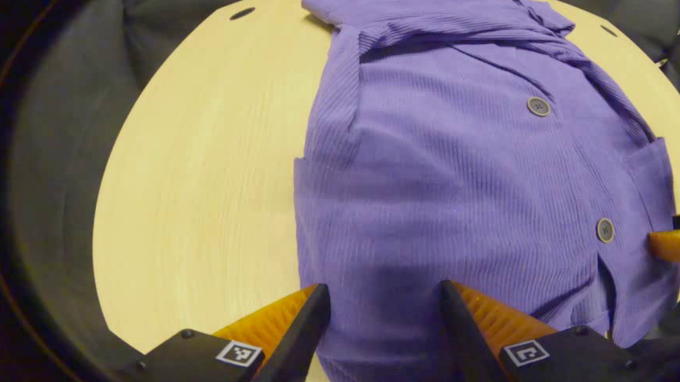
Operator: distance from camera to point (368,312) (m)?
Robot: Looks like 0.129 meters.
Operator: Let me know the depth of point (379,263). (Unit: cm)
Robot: Depth: 13.6 centimeters.
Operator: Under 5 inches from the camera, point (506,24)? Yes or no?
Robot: No
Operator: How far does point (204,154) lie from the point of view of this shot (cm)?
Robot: 22.1 centimeters from the camera.
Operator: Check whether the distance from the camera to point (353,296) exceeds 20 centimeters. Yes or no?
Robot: No
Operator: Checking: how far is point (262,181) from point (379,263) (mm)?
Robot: They're about 114 millimeters apart.
